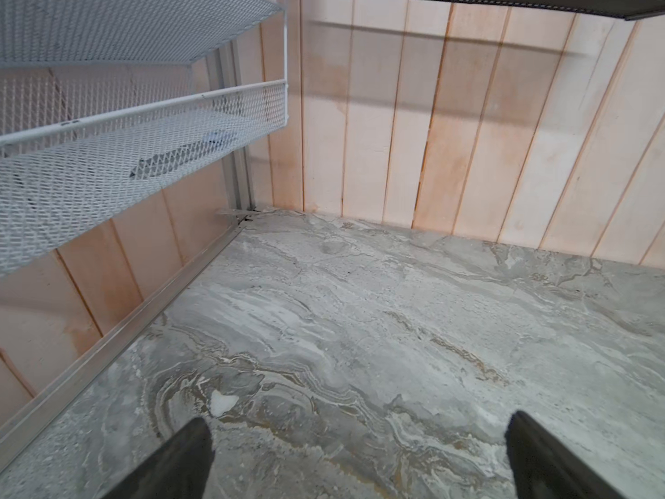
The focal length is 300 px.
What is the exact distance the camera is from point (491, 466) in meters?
0.189

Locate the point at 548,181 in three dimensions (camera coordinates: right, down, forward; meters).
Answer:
(0.311, -0.091, 0.408)

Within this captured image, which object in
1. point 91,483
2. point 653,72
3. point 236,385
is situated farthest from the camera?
point 653,72

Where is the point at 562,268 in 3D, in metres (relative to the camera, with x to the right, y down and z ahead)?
(0.308, 0.024, 0.376)

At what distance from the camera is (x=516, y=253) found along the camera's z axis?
0.400 meters

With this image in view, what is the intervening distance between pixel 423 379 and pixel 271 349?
13.2 centimetres

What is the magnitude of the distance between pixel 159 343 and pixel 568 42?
20.98 inches

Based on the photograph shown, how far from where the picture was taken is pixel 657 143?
1.162 ft

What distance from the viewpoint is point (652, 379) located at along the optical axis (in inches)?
9.48

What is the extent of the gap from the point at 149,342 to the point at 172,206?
18.1 cm

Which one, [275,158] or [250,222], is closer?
[250,222]

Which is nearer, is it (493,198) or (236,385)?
(236,385)

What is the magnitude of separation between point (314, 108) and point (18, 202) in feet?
1.172

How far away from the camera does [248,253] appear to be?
38.7cm

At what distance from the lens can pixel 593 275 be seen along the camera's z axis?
362 millimetres

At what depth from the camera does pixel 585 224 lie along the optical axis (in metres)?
0.417

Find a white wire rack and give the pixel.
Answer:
[76,135]

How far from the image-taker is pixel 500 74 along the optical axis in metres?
0.373
